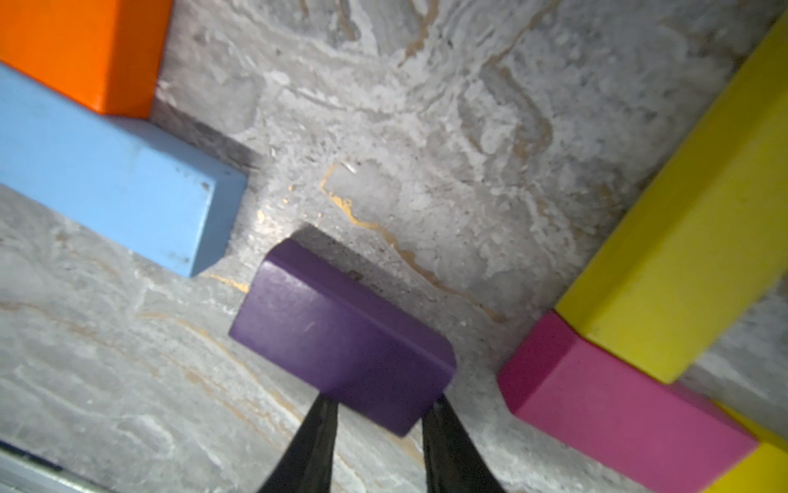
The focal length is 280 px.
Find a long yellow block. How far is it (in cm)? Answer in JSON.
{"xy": [693, 254], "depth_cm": 6.3}
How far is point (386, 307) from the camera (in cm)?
8.3
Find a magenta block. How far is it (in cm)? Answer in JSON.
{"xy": [638, 423], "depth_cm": 7.5}
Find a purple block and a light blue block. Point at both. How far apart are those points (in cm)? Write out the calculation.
Purple block: at (313, 321), depth ~ 7.5 cm
Light blue block: at (108, 170), depth ~ 6.9 cm
Offset in the image plane ~ 6.2 cm
Depth offset = 7.5 - 6.9 = 0.6 cm
Straight-line distance = sqrt(offset in the image plane**2 + depth offset**2) = sqrt(6.2**2 + 0.6**2) = 6.2 cm
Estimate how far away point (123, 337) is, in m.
0.10
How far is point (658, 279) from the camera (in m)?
0.07
